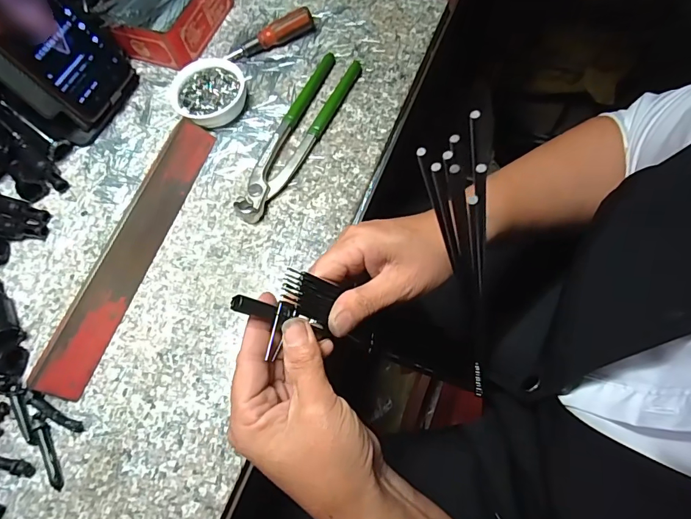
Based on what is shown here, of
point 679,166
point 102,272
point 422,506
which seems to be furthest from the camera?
point 102,272

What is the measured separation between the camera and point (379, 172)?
41.1 cm

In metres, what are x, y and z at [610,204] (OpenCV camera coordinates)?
(0.174, -0.036, 0.285)

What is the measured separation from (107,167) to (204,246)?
5.70 inches

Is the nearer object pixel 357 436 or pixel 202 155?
pixel 357 436

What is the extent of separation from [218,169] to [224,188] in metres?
0.02

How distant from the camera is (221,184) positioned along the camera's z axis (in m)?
0.41

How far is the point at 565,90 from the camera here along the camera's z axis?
3.923 feet

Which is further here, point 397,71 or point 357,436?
point 397,71

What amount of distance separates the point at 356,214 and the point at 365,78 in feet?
0.52

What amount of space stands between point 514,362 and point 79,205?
41.4 cm

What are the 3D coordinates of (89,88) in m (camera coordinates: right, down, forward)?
(-0.252, -0.168, 0.426)

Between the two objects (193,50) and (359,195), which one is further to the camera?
(193,50)

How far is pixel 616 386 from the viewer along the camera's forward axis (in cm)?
24.7

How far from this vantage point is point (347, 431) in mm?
226

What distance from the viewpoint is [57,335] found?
335 mm

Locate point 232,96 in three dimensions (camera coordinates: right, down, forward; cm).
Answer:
(-11.3, -16.3, 43.3)

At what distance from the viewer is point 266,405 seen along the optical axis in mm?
242

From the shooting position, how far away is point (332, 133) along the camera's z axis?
0.42m

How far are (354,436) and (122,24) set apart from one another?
457mm

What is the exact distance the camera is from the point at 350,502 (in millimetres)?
222

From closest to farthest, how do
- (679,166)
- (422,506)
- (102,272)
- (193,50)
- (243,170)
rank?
(679,166) < (422,506) < (102,272) < (243,170) < (193,50)

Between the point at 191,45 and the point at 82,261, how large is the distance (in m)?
0.25
